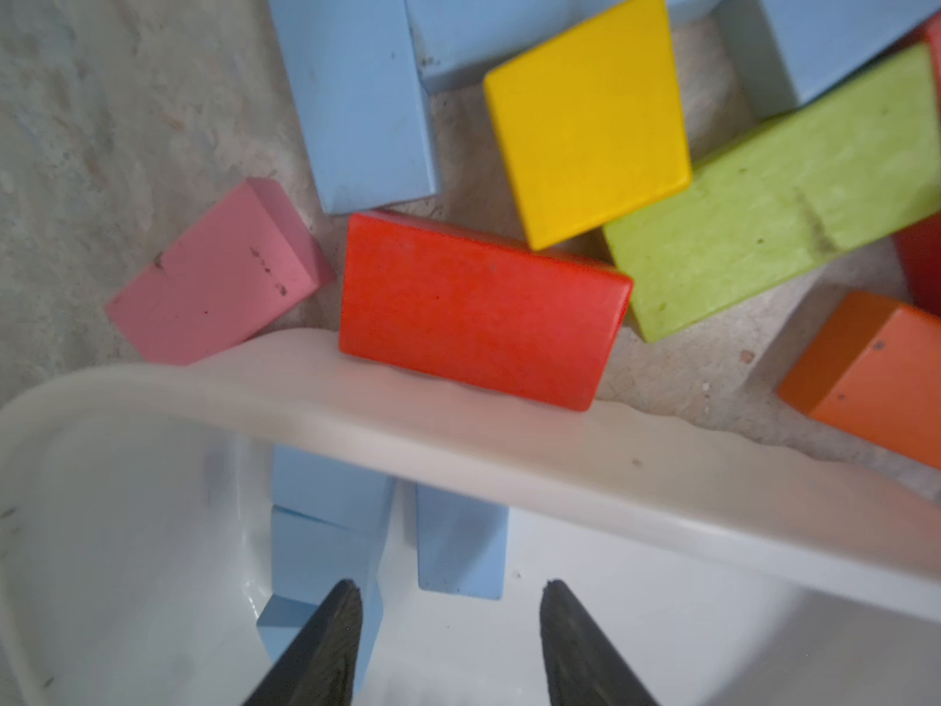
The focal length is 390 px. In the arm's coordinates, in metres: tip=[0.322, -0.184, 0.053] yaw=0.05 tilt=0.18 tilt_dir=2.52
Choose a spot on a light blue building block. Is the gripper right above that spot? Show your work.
Light blue building block: at (360, 96)
Where the gripper would land: (461, 534)
Gap right in the picture ~ -0.022 m
Gap up in the picture ~ 0.101 m
Picture right, in the arm's axes = (cos(yaw), sin(yaw)) = (cos(0.05), sin(0.05)) = (0.999, 0.050)
Picture up, in the arm's axes = (-sin(yaw), cos(yaw)) = (-0.050, 0.999)
Move = gap right * picture right + gap up * picture up = -0.022 * (0.999, 0.050) + 0.101 * (-0.050, 0.999) = (-0.027, 0.100) m
Goal = tip + move = (0.322, -0.184) + (-0.027, 0.100) = (0.295, -0.084) m
Distance to move = sqrt((-0.027)**2 + 0.100**2) = 0.104 m
Lined up (within 0.02 m)? 0.104 >= 0.02, so no
